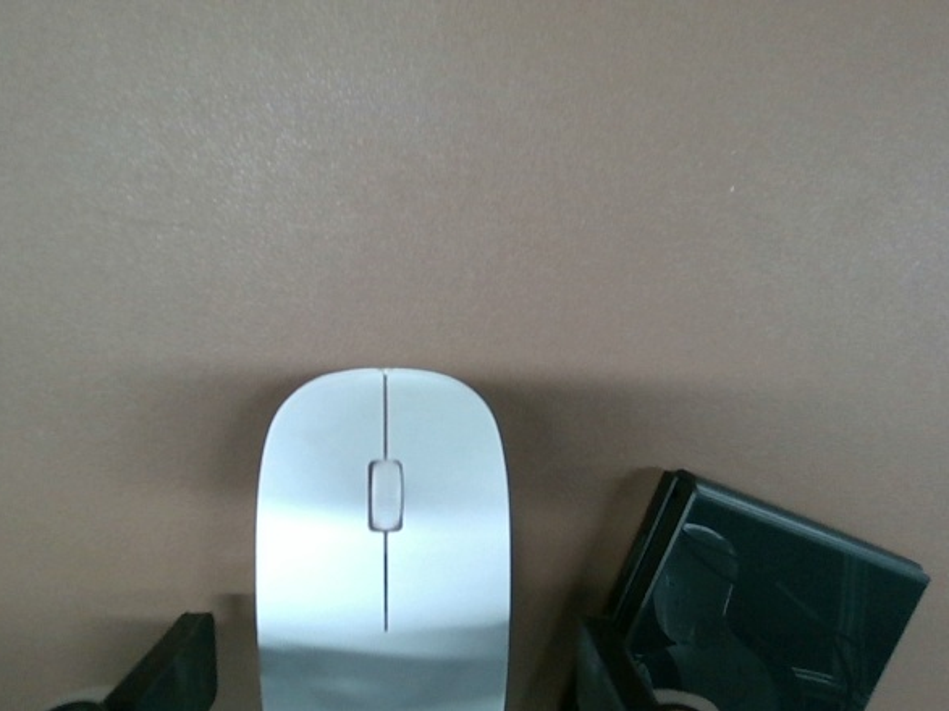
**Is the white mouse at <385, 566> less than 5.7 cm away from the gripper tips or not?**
Yes

